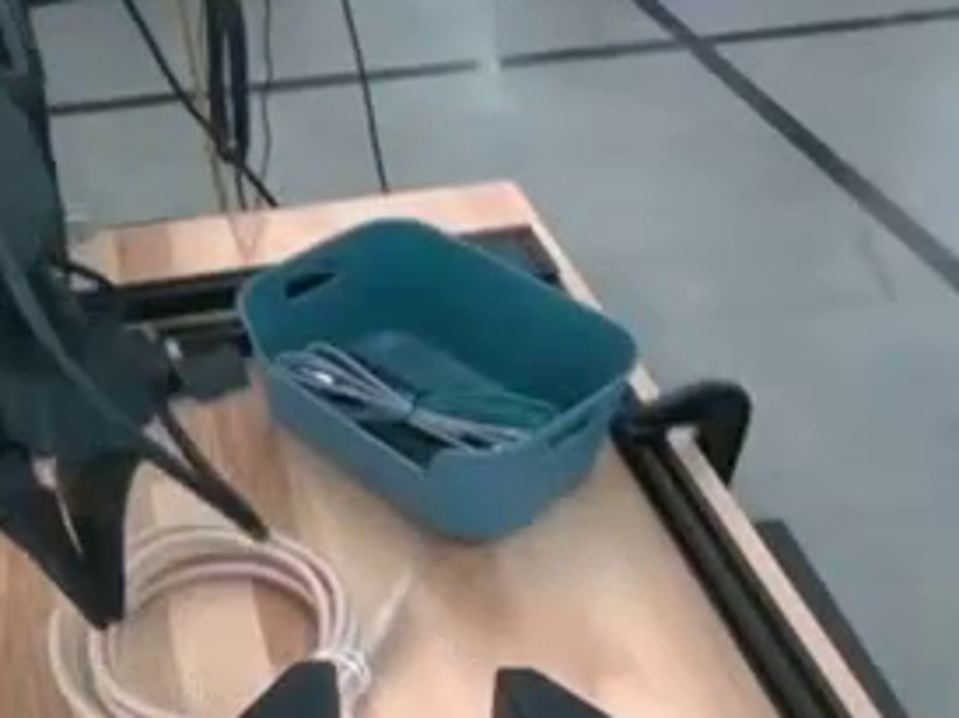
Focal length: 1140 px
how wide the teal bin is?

22.0 centimeters

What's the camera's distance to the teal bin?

70.5 centimeters

